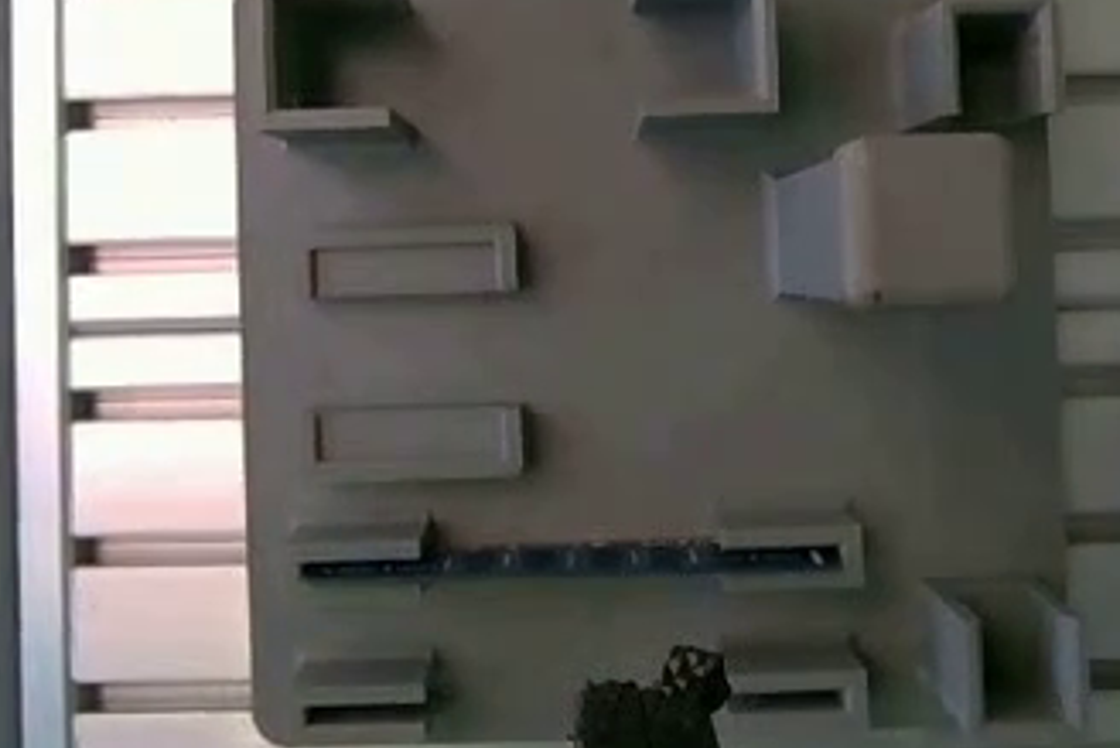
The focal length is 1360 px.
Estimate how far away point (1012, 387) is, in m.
0.361
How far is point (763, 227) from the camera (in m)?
0.361
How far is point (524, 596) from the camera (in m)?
0.359
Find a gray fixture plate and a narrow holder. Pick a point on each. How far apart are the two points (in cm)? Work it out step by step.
Gray fixture plate: at (486, 151), depth ≈ 36.3 cm
Narrow holder: at (981, 49), depth ≈ 35.0 cm
Difference across the image ≈ 13.1 cm
Depth difference = 36.3 − 35.0 = 1.3 cm
Distance = √(difference across the image² + depth difference²) = √(13.1² + 1.3²) = 13.2 cm
